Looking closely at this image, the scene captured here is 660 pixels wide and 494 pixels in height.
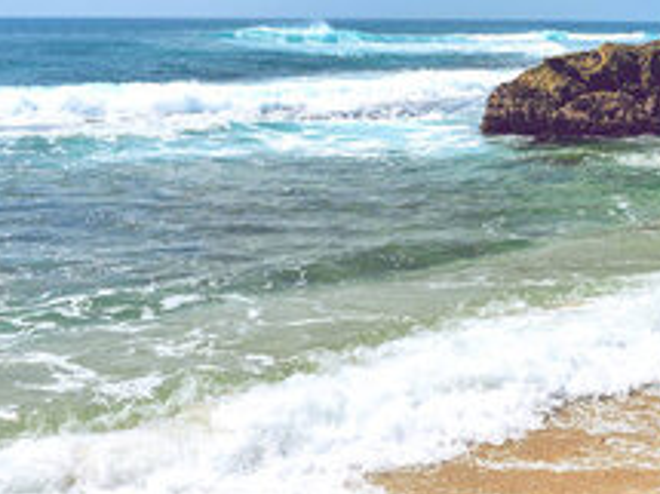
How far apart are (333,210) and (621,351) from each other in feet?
21.8

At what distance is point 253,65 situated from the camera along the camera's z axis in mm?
45009

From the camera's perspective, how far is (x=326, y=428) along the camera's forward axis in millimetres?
4437

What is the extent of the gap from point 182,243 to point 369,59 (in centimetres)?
4431

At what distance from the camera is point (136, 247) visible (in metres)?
9.66

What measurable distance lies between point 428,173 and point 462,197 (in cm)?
264

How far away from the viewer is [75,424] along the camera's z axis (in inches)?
192

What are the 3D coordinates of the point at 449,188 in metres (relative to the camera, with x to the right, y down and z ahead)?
(1.67, -0.82, 13.08)

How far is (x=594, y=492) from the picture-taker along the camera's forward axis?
3.64 m

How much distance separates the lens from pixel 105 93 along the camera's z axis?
29648mm

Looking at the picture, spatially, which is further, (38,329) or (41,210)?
(41,210)

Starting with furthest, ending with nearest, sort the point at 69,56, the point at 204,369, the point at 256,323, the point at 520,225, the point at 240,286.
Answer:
1. the point at 69,56
2. the point at 520,225
3. the point at 240,286
4. the point at 256,323
5. the point at 204,369

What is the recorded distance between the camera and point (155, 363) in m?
5.86

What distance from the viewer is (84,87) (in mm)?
32019

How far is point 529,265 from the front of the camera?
801 centimetres

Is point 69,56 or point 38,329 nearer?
point 38,329

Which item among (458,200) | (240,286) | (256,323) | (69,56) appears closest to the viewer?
(256,323)

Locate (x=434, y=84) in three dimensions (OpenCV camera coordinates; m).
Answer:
(3.78, -5.87, 33.91)

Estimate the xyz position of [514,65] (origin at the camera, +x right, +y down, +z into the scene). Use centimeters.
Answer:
(938, -932, 4733)

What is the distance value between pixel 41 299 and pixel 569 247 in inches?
175

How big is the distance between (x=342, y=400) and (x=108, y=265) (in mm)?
4627

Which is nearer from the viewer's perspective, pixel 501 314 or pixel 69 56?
pixel 501 314

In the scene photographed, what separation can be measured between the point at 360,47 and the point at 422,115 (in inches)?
1691
